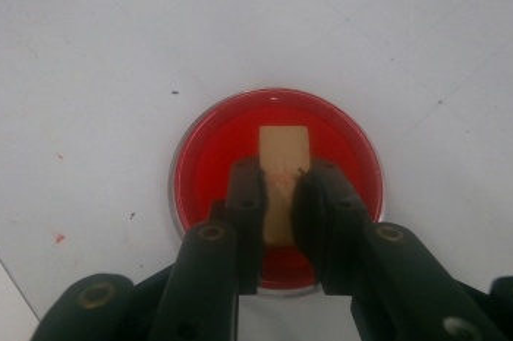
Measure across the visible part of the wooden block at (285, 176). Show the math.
True size: about 3.6 cm
Edges: (285, 126), (285, 245)
Size in pixels = 245 - 126 = 119 px
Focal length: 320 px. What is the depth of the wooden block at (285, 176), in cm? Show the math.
Depth = focal length * true size / size in pixels = 320 * 3.6 / 119 = 9.7 cm
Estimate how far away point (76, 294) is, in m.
0.06
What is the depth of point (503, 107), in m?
0.14
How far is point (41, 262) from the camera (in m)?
0.12
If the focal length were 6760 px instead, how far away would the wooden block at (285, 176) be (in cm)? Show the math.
Depth = focal length * true size / size in pixels = 6760 * 3.6 / 119 = 204.5 cm
